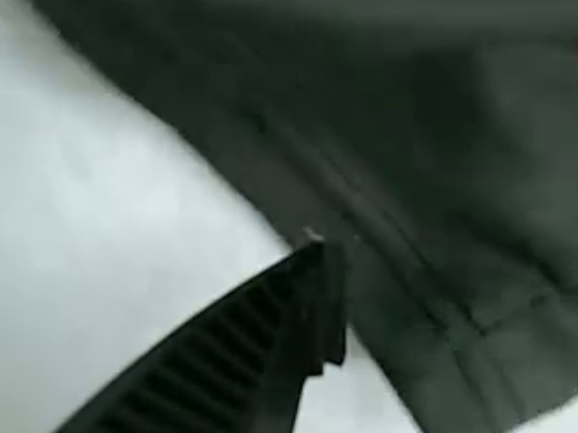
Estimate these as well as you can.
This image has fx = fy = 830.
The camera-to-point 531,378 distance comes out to 19 cm.
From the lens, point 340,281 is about 13 cm away.
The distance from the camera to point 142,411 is 10 cm.
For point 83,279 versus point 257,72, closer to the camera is point 257,72.
